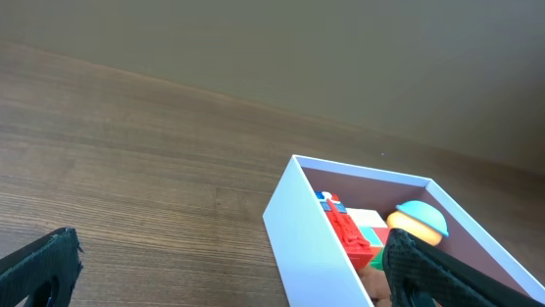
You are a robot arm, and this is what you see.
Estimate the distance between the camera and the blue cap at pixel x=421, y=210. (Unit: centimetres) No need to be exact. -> 33
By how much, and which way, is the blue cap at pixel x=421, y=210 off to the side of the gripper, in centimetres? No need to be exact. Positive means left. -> -20
